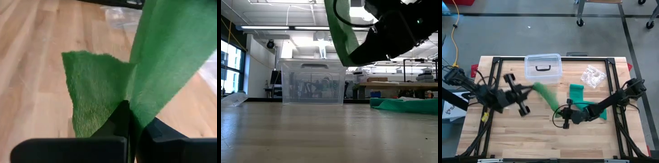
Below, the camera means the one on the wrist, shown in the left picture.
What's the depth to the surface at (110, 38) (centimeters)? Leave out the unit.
34.1
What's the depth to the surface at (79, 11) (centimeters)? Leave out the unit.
39.8
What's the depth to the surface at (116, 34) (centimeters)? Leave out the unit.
35.6
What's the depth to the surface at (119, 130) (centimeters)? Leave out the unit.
6.3
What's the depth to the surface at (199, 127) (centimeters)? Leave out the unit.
22.1
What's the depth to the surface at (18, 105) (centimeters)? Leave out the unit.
19.4
